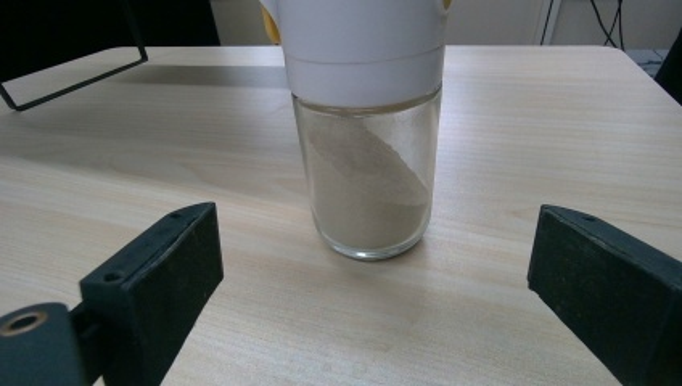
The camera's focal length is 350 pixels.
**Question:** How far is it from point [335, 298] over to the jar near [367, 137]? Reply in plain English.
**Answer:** Around 8.1 centimeters, point to point.

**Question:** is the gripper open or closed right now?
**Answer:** open

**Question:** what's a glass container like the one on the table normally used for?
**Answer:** storing and dispensing seasoning or powder

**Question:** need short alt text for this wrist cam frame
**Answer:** Glass jar of powder between open gripper jaws

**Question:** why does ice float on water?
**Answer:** Ice is less dense than liquid water because its molecules spread out as it freezes.

